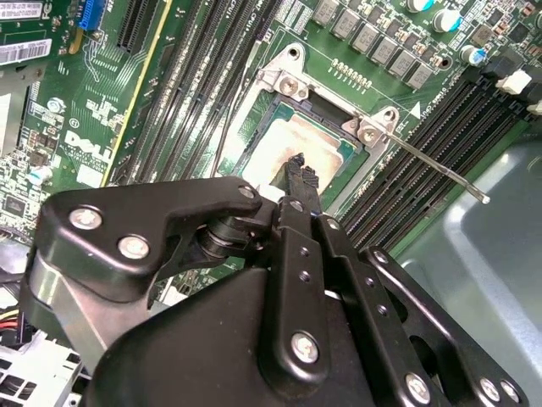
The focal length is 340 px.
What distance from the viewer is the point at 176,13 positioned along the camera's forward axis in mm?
131

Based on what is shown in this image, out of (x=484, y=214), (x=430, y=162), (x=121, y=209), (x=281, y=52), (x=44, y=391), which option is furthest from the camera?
(x=44, y=391)

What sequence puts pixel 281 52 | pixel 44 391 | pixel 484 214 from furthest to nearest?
pixel 44 391 > pixel 484 214 > pixel 281 52

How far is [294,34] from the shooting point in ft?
0.492

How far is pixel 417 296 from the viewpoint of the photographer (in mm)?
109

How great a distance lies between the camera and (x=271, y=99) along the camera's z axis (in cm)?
16.5

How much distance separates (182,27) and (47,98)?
83 millimetres

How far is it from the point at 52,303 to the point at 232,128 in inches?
4.79

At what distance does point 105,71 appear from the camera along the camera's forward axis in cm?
16.2

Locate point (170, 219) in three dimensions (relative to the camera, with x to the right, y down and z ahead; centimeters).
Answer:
(-2.5, 0.4, 8.4)

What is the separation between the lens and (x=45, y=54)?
0.429ft

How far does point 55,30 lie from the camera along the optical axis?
0.129 m

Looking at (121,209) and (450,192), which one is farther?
(450,192)

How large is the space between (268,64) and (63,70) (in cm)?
10.1

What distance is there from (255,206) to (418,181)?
112 millimetres

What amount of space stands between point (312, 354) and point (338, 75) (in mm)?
132

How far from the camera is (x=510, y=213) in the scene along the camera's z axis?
0.161 meters

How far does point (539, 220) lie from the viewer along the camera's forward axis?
0.478ft

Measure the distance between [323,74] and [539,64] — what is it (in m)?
0.097

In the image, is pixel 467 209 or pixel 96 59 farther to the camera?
pixel 467 209

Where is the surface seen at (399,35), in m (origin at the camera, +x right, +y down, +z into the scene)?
(0.057, -0.074, 0.147)

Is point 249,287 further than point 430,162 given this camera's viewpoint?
No

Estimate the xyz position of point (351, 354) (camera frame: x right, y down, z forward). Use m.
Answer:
(0.019, 0.035, 0.076)
